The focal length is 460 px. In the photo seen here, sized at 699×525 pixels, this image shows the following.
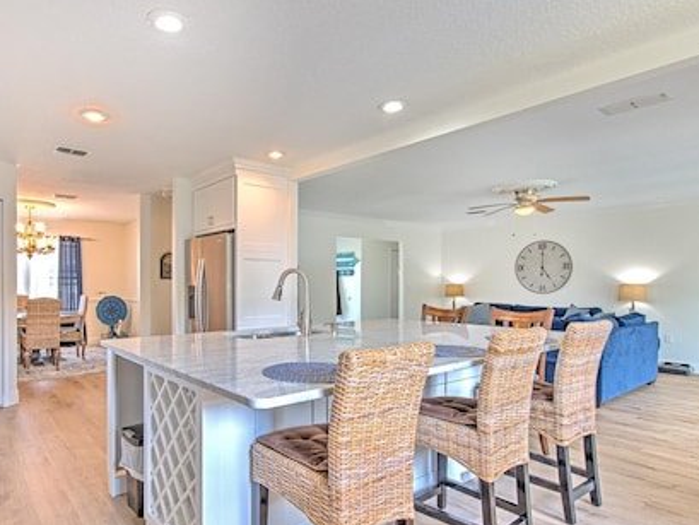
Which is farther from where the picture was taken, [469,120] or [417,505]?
[469,120]

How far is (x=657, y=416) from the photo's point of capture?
458cm

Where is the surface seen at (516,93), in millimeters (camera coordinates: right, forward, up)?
(935, 2997, 974)

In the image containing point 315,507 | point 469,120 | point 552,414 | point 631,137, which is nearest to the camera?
point 315,507

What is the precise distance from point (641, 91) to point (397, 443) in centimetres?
285

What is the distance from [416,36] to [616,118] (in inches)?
81.5

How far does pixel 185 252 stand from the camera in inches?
196

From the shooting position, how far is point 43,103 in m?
2.71

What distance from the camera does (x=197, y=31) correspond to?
2.09 m

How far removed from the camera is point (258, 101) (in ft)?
9.65

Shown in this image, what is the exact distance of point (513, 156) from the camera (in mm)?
4627

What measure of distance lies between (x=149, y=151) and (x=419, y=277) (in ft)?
21.0

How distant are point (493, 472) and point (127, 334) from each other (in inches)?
313

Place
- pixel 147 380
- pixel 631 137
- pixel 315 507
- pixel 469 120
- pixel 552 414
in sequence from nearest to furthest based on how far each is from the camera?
pixel 315 507 < pixel 147 380 < pixel 552 414 < pixel 469 120 < pixel 631 137

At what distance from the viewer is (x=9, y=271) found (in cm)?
388

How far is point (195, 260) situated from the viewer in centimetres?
473

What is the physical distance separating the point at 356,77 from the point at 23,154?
3.07m

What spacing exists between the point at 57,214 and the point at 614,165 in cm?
785

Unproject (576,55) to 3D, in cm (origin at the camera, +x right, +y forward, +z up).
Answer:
(110, 265, 103)

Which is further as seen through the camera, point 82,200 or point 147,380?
point 82,200

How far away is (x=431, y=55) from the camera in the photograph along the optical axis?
2526 mm

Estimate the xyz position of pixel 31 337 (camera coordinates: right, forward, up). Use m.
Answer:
(-4.07, 5.29, -0.95)
